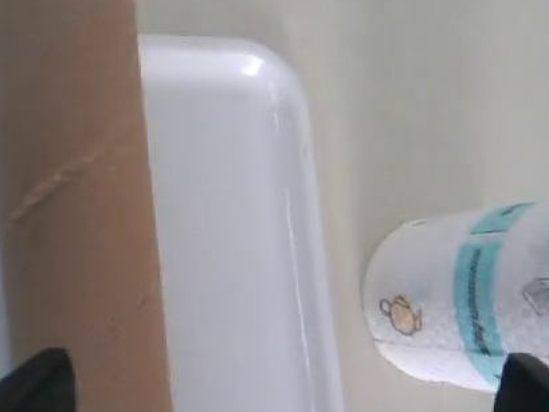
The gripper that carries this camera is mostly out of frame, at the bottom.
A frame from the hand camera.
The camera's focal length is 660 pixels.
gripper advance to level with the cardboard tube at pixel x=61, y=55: 0.102 m
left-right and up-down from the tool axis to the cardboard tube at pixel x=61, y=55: 0.068 m left / 0.049 m up
